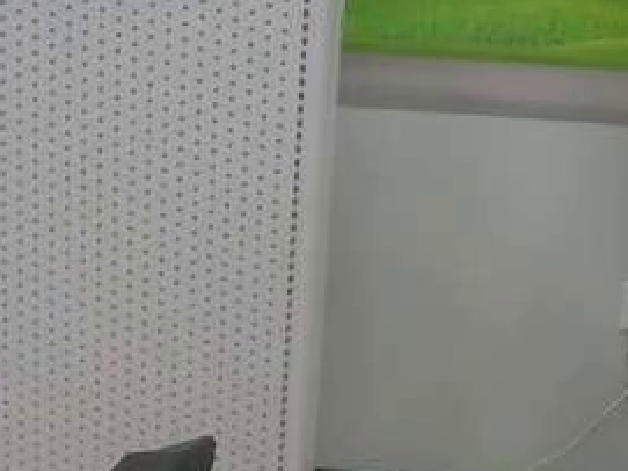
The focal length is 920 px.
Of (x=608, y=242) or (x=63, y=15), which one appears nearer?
(x=63, y=15)

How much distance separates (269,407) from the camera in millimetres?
1012

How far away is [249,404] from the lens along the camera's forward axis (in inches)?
39.90

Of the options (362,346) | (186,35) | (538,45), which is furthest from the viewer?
(362,346)

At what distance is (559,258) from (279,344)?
0.656 meters

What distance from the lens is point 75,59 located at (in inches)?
37.61

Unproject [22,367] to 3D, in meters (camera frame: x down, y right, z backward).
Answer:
(0.146, -0.320, -1.030)

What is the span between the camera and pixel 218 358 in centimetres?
100.6

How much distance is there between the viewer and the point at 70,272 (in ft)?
3.288

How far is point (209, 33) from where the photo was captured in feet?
3.076

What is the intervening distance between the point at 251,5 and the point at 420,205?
0.628 meters

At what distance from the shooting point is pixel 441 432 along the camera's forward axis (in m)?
1.558

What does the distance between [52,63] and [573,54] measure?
0.818 m

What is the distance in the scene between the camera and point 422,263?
1.499m

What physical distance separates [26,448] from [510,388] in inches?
32.06

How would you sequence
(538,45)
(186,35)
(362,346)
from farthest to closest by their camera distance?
(362,346) > (538,45) > (186,35)

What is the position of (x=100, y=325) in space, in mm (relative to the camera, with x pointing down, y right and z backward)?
(99, -230, -1011)

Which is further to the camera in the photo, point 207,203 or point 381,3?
point 381,3

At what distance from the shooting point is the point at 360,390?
155.5cm

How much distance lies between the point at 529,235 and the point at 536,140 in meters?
0.156

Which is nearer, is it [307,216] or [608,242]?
[307,216]

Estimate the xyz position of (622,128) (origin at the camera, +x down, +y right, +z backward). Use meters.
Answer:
(-0.170, 0.492, -1.424)

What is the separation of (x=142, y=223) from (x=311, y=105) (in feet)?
0.720
